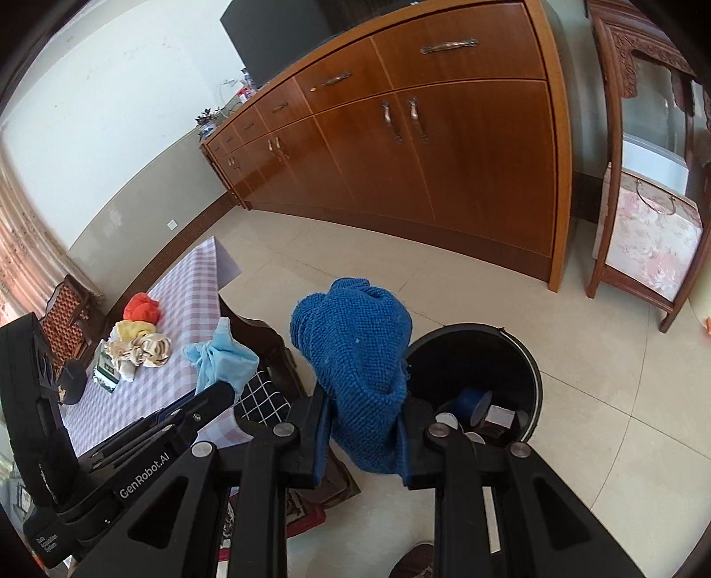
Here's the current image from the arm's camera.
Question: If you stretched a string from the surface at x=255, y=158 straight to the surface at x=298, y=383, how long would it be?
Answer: About 4.3 feet.

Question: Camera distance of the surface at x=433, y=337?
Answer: About 1.4 feet.

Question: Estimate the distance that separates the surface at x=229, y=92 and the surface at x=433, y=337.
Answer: About 8.2 feet.

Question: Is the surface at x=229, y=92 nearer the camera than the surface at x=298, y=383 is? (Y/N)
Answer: N.

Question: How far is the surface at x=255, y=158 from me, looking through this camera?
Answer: About 4.4 feet.

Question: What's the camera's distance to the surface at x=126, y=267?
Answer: About 6.4 feet.

